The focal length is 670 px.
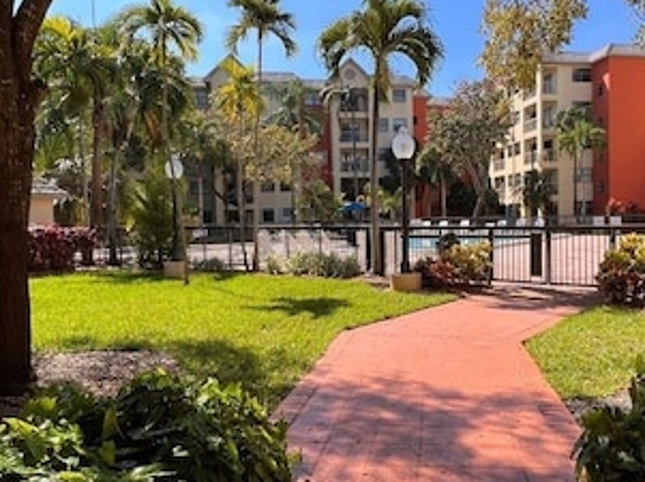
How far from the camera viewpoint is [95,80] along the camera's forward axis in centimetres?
1989

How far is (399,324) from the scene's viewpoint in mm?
8392

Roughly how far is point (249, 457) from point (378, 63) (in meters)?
11.7

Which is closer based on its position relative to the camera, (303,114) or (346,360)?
(346,360)

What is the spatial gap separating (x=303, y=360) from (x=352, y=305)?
11.3 ft

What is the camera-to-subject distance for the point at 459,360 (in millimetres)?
6317

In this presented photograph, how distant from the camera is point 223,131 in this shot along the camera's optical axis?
40.4 meters

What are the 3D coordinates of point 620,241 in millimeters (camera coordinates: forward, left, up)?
(9667, -4509, 1)

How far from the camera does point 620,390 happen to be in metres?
5.05

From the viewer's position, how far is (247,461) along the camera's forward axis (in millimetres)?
3065

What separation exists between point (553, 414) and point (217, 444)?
2.67m

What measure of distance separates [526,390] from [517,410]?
0.51 m

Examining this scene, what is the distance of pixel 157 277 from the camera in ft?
49.5

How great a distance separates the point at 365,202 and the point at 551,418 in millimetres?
41302

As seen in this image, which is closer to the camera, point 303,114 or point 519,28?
point 519,28

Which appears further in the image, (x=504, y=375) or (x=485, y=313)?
(x=485, y=313)

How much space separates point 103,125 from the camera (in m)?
23.7

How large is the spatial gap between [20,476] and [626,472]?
2260 millimetres

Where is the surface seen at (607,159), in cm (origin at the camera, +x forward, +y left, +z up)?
(4131, -1840, 524)

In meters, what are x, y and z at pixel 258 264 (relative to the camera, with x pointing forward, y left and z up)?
(16.18, 1.45, -0.56)

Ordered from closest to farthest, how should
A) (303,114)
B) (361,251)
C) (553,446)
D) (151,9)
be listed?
(553,446) → (151,9) → (361,251) → (303,114)

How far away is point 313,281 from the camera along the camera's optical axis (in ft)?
44.0

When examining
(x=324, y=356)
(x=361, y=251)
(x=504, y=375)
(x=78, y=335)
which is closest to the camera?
(x=504, y=375)
